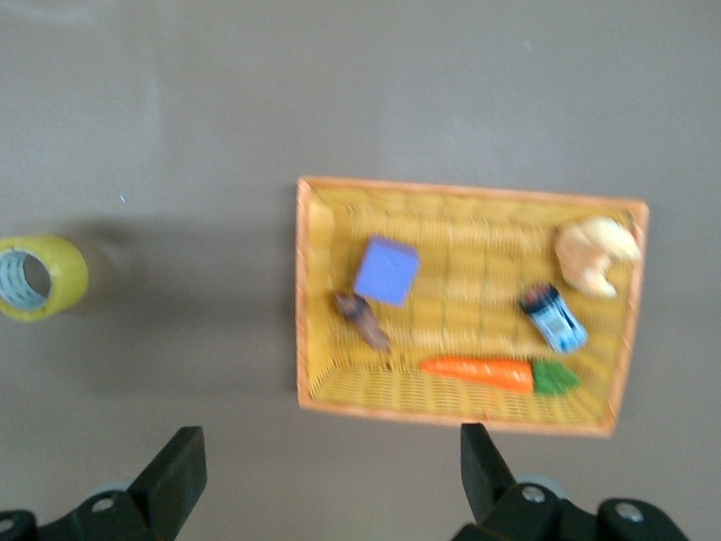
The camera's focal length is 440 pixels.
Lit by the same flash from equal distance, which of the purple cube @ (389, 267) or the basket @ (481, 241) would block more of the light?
The basket.
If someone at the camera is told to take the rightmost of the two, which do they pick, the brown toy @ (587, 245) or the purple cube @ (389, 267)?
The brown toy.
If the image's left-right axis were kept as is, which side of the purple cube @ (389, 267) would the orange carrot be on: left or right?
Right.
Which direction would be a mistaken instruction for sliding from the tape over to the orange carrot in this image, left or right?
Left.
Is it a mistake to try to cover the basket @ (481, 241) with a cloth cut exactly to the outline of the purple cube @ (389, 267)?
Yes.
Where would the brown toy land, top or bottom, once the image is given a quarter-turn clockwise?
Bottom.
